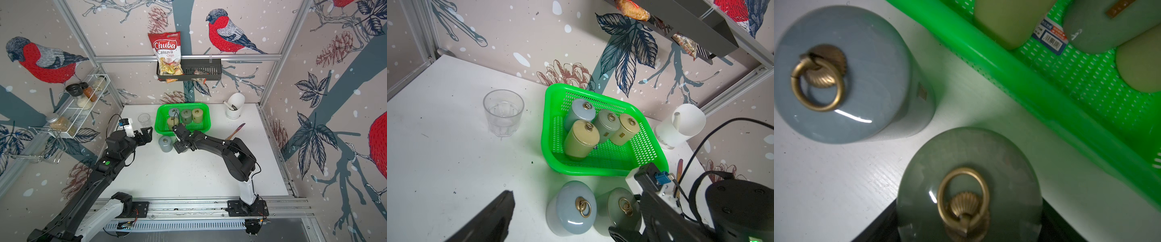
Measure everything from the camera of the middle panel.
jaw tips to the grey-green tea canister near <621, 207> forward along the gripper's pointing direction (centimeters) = 9.6
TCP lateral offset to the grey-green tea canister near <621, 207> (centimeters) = right by 8.3
